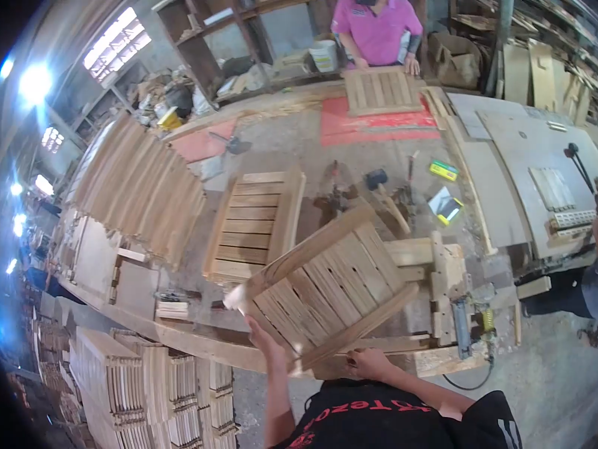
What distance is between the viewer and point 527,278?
878mm

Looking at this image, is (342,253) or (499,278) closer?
(342,253)

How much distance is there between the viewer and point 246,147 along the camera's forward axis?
4.202ft

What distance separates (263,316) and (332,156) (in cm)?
81.2

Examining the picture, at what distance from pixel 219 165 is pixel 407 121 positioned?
1.079m

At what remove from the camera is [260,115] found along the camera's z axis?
141.5cm

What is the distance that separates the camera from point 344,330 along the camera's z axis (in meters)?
0.558

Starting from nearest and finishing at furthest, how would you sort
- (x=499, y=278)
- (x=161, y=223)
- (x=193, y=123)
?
(x=499, y=278) → (x=161, y=223) → (x=193, y=123)

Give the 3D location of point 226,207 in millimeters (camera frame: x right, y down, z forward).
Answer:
(-282, -63, 858)

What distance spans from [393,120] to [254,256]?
97.7 cm

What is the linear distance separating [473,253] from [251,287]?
2.587ft

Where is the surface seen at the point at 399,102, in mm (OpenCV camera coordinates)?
(538, -682, 1058)

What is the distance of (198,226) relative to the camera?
1133mm

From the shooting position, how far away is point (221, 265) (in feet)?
2.510

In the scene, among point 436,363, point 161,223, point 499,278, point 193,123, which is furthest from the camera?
point 193,123

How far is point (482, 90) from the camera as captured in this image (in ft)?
6.339

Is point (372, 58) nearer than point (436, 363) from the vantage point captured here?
No

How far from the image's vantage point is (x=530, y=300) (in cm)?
87.9

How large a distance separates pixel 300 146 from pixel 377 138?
0.401m

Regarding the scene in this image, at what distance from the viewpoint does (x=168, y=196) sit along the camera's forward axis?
3.192 feet

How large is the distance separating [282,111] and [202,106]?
111.98 inches

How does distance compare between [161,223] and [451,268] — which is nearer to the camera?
[451,268]

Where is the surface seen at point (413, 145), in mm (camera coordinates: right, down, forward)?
(549, -391, 978)
